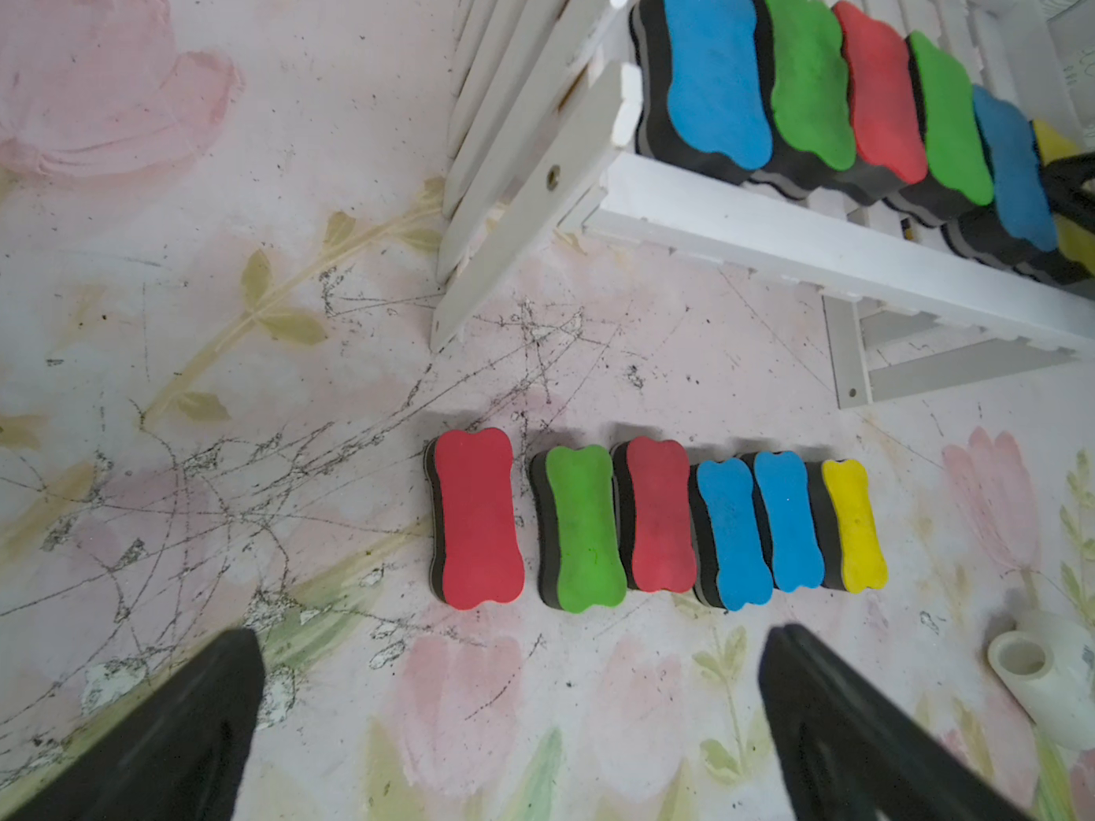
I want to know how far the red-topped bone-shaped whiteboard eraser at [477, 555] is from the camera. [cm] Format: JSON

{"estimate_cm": 23.0}

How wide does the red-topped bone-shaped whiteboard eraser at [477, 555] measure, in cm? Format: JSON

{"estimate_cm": 3.5}

